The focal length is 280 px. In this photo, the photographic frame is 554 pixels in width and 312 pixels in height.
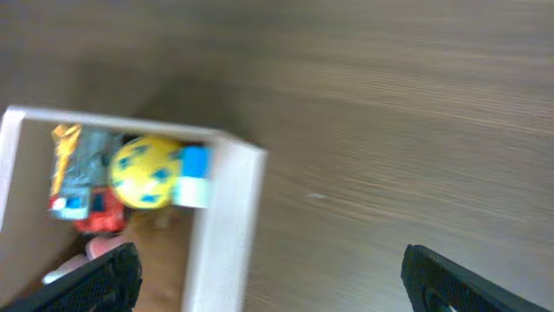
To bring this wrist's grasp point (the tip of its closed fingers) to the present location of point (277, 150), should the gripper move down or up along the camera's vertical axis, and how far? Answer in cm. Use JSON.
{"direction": "up", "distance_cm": 3.9}

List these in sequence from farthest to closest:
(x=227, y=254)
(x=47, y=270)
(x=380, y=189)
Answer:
(x=47, y=270) > (x=380, y=189) > (x=227, y=254)

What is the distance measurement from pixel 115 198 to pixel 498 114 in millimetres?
348

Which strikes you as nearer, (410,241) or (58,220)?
(410,241)

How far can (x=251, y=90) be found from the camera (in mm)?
290

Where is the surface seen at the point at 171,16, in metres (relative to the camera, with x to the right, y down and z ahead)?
(-0.119, -0.160, 0.322)

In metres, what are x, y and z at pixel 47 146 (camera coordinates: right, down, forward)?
(-0.210, -0.008, 0.256)

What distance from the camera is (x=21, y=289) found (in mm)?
252

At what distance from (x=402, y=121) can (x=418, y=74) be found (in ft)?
0.152

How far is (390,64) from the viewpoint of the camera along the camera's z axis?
26.1 cm

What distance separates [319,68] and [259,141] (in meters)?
0.094

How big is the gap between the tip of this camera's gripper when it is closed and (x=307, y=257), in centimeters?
17.7

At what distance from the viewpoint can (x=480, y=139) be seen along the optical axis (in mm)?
237

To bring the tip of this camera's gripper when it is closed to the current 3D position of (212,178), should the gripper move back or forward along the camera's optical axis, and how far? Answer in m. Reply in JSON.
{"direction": "forward", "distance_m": 0.088}

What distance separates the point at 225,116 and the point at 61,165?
0.494 ft

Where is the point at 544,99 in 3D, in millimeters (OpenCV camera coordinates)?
(223, -46, 230)

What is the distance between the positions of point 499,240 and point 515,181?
0.164ft

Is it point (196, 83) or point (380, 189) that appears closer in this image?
point (380, 189)

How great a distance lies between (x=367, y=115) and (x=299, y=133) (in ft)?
0.216

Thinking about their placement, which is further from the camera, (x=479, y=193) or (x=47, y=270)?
(x=47, y=270)

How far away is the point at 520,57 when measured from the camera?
0.238m

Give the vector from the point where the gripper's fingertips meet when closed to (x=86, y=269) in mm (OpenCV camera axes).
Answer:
(-47, -6, -25)

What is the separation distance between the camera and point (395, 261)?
0.793 ft

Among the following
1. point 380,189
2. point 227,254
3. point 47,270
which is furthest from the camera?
point 47,270

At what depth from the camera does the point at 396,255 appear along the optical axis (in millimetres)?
242

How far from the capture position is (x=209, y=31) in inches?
12.16

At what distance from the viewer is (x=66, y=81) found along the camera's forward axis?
348 mm
